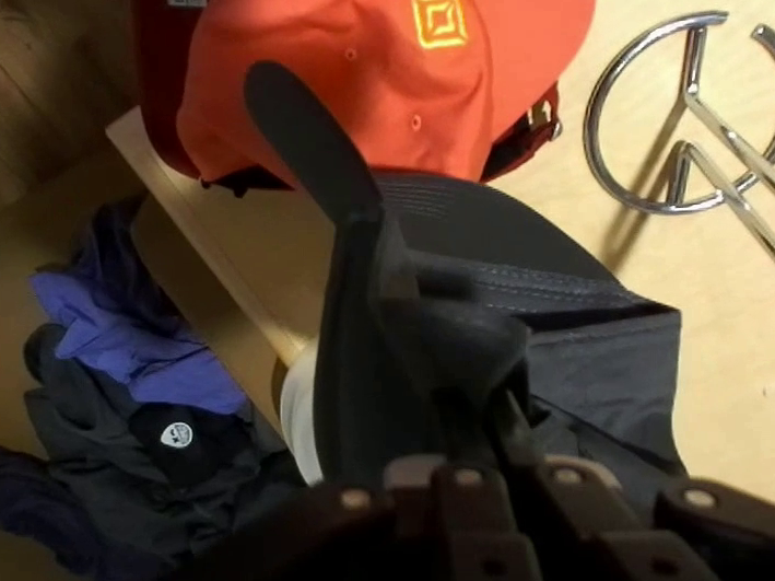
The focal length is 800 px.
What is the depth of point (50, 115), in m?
1.37
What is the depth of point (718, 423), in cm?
66.0
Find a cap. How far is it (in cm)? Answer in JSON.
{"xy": [430, 44], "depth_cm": 43.2}
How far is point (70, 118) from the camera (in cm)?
136.6
